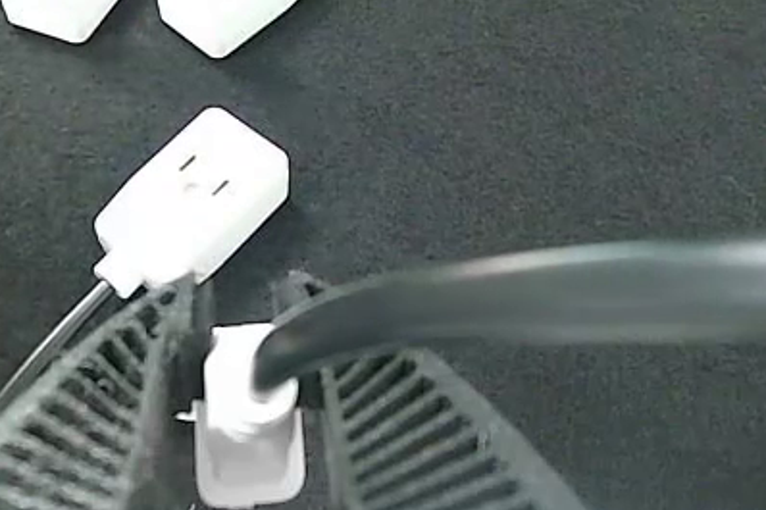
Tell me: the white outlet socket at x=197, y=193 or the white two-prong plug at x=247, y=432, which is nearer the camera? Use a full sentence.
Comparing the white outlet socket at x=197, y=193 with the white two-prong plug at x=247, y=432, the nearer to the camera is the white two-prong plug.

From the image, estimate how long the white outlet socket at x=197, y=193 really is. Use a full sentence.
A ruler laid along the white outlet socket at x=197, y=193 would read about 5.5 cm.

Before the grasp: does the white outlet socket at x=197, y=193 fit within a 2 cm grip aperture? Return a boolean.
false

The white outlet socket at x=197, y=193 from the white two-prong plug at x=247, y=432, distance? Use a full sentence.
The distance of the white outlet socket at x=197, y=193 from the white two-prong plug at x=247, y=432 is about 11.8 cm.

